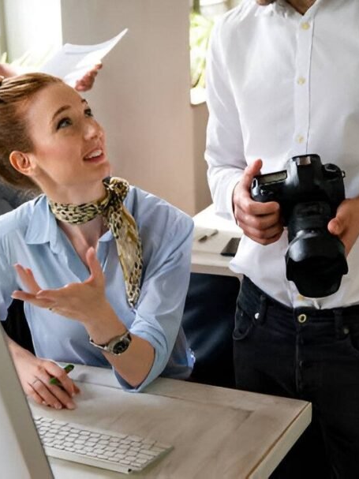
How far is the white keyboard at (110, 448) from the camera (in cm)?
124.8
